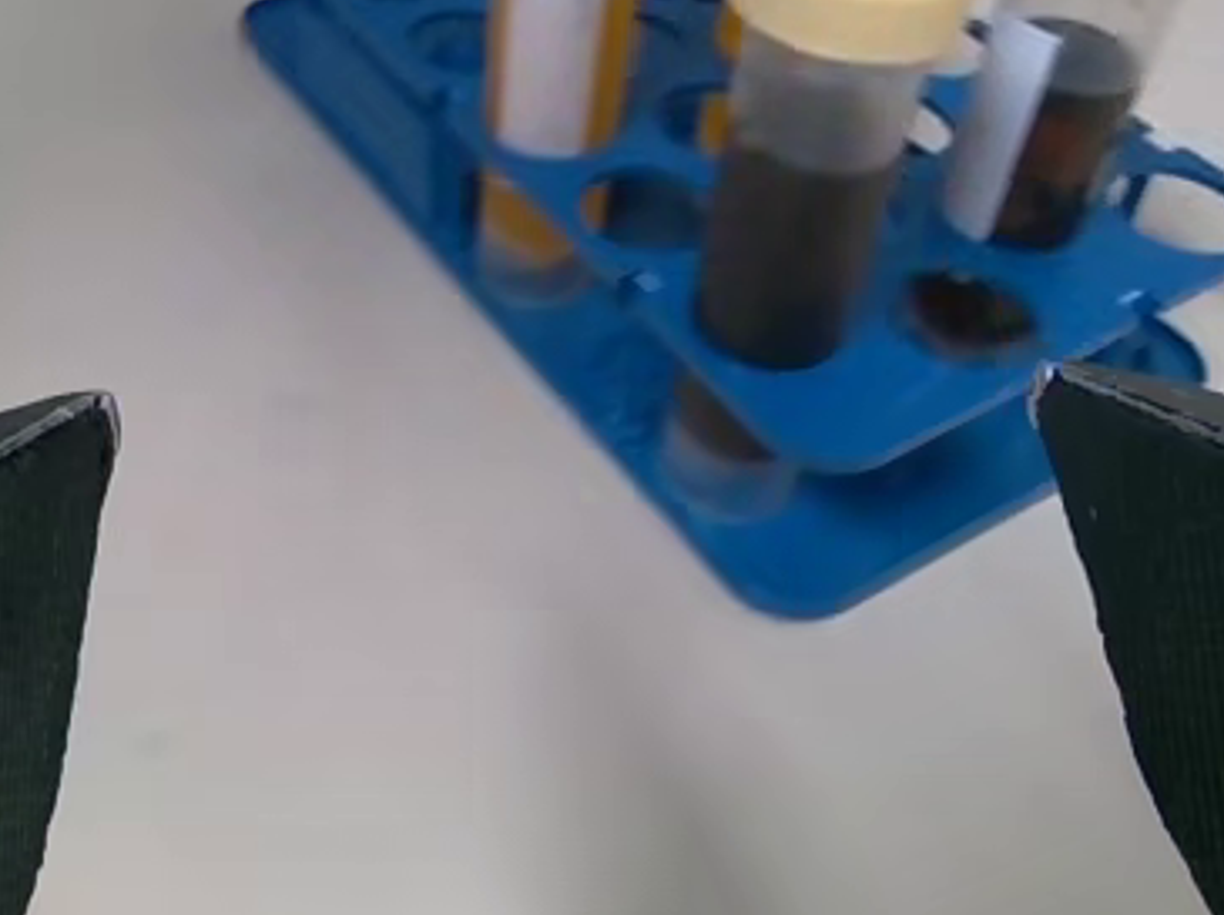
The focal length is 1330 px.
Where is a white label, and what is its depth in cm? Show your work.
Position in the image: (1021, 48)
Endpoints: (958, 229), (1031, 24)
Size in pixels = √((1031 − 958)² + (229 − 24)²) = 218 px
Actual size ≈ 4.2 cm
Distance = focal length × actual size ÷ size in pixels = 1330 × 4.2 ÷ 218 = 25.6 cm
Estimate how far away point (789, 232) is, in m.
0.211
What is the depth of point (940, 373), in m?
0.229
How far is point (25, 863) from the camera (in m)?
0.079
